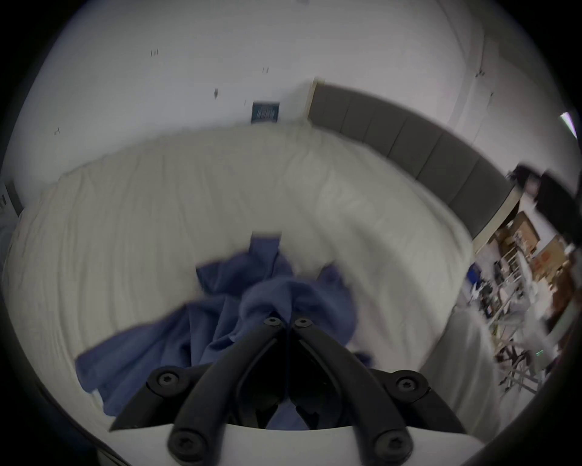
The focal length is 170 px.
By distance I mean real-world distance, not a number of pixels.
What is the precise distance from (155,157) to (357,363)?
0.59 metres

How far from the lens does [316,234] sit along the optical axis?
0.964 ft

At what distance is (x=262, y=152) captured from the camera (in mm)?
437

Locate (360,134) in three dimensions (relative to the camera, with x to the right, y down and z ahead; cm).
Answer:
(28.2, -40.7, 59.4)

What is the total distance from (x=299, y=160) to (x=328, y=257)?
295 millimetres

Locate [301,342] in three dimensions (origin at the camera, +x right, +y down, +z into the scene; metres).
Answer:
(0.005, 0.052, 0.072)

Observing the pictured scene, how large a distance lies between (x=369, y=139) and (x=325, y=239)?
0.55 m

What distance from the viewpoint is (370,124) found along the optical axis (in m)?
0.54

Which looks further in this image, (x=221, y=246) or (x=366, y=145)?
(x=366, y=145)

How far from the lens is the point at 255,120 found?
0.65m

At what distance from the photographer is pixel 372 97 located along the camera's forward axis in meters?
0.47

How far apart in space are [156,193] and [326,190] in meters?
0.38

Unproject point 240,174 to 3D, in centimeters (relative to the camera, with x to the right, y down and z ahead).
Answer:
(-11.3, -13.2, 35.8)

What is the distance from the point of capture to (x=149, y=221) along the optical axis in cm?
23.7

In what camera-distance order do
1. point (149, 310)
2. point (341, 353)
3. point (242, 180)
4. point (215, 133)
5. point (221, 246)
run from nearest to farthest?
1. point (341, 353)
2. point (149, 310)
3. point (221, 246)
4. point (242, 180)
5. point (215, 133)

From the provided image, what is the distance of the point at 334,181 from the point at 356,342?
0.35 m

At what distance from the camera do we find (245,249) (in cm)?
24.8

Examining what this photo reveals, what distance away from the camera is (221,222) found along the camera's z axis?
0.878 feet

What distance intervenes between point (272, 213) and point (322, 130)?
0.53 metres

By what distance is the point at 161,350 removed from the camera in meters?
0.12

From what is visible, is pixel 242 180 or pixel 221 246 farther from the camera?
pixel 242 180

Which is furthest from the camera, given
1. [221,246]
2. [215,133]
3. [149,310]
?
[215,133]
